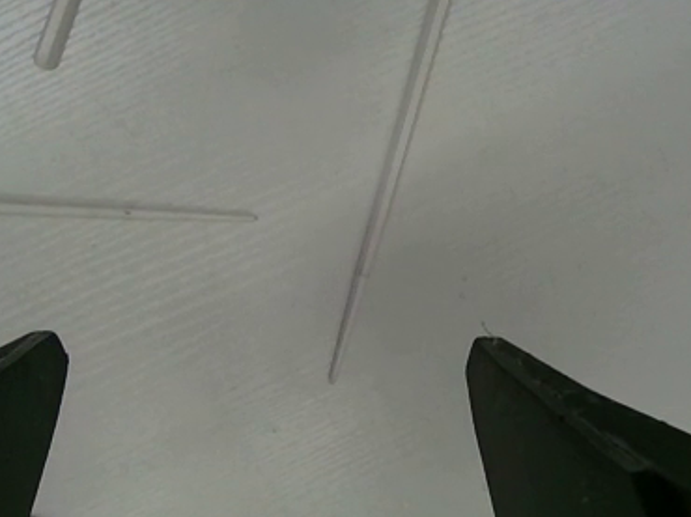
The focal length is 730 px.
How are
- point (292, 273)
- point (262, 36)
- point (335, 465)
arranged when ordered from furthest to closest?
point (335, 465)
point (292, 273)
point (262, 36)

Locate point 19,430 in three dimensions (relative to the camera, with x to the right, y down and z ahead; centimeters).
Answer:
(-5.7, 3.0, 12.4)

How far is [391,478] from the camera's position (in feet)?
1.09

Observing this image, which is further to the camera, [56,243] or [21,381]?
[56,243]

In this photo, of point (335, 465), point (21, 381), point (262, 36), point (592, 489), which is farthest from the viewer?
point (335, 465)

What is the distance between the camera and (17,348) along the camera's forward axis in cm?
13.0

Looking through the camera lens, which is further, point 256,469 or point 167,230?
point 256,469

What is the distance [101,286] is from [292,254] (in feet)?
0.26

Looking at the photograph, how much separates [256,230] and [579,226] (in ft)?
0.46

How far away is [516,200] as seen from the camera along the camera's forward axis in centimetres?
31.5

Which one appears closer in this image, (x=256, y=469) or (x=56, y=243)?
(x=56, y=243)

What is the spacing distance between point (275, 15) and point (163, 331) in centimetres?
13.6

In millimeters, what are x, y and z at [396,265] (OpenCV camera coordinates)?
(21, 3, 313)

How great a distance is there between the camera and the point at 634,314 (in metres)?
0.33

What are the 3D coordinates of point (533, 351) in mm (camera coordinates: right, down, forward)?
(83, 42, 330)

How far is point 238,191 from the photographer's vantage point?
0.30 meters

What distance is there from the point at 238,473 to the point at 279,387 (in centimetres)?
4.4

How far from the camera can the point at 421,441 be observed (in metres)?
0.33

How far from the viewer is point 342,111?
296 millimetres

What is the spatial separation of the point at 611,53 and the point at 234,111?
157 millimetres

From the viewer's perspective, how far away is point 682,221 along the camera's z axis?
329 millimetres

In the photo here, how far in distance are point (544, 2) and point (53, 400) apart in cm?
24.8

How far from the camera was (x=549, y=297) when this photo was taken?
32.6 cm
